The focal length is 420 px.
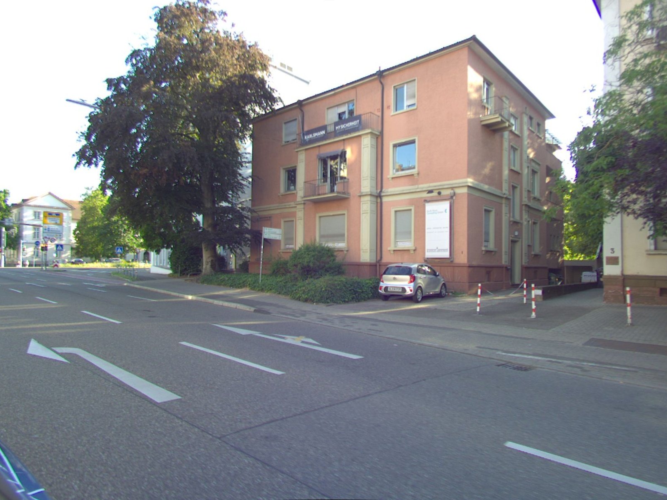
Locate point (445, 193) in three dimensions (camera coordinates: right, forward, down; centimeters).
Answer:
(529, 1970, -259)

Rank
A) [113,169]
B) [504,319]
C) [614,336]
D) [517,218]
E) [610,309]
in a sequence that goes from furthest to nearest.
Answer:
[517,218], [113,169], [610,309], [504,319], [614,336]

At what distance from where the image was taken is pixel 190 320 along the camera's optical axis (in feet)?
36.2

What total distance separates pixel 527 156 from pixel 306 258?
16.6m

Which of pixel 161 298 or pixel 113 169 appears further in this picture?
pixel 113 169

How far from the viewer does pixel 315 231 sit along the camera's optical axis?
80.0ft

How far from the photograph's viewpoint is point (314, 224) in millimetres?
24571

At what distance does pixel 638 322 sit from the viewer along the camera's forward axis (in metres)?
10.6

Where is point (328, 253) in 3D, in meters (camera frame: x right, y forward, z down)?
(-0.27, 21.00, 0.18)

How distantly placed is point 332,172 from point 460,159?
32.5 ft

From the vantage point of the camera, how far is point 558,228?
36280 millimetres

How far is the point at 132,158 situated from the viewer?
71.7 feet

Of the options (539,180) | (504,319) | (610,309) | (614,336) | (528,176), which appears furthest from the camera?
(539,180)

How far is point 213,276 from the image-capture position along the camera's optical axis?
26.7 metres

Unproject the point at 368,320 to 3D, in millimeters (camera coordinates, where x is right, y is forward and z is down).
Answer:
(984, 11812, 1948)

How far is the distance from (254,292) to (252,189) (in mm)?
12329

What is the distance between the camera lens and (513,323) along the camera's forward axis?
35.2ft

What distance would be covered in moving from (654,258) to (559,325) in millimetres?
6827

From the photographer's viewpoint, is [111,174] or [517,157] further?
[517,157]

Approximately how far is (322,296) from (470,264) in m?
7.72

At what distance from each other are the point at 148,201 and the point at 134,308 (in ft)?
38.4

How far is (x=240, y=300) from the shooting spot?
1675 centimetres

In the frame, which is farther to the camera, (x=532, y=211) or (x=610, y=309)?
(x=532, y=211)
